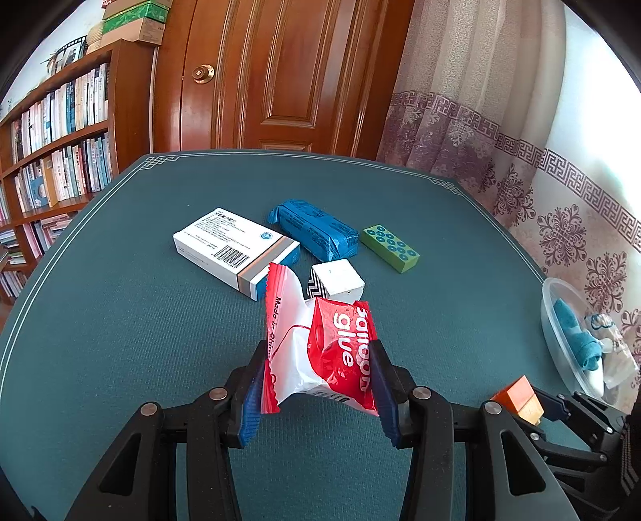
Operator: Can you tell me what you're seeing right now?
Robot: I see a table with a few small boxes, packets and blocks on it, my gripper close to a shiny packet, and a bookshelf, a door and a curtain behind.
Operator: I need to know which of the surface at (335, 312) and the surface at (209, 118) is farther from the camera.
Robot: Looks like the surface at (209, 118).
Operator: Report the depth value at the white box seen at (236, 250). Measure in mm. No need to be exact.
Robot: 191 millimetres or so.
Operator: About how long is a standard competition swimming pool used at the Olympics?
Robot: An Olympic swimming pool is 50 metres long.
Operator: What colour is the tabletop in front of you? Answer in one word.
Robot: Green
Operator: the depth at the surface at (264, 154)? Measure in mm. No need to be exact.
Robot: It's roughly 433 millimetres from the lens.
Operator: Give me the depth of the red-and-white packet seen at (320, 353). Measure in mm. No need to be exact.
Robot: 99 millimetres or so.
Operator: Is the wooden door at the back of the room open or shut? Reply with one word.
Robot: Shut
